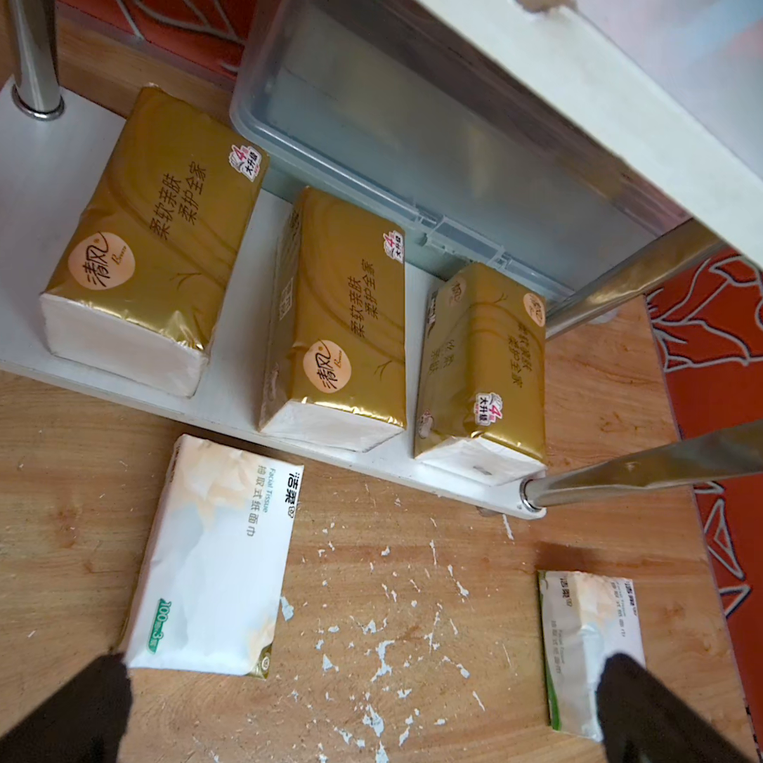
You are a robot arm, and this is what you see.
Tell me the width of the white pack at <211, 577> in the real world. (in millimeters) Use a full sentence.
The breadth of the white pack at <211, 577> is about 88 millimeters.
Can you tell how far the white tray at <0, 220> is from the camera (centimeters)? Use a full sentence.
The z-distance from the camera to the white tray at <0, 220> is 29.3 centimeters.
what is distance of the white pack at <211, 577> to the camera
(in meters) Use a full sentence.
The white pack at <211, 577> is at a depth of 0.297 meters.
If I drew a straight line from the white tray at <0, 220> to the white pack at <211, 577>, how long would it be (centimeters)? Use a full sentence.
The distance from the white tray at <0, 220> to the white pack at <211, 577> is 24.6 centimeters.
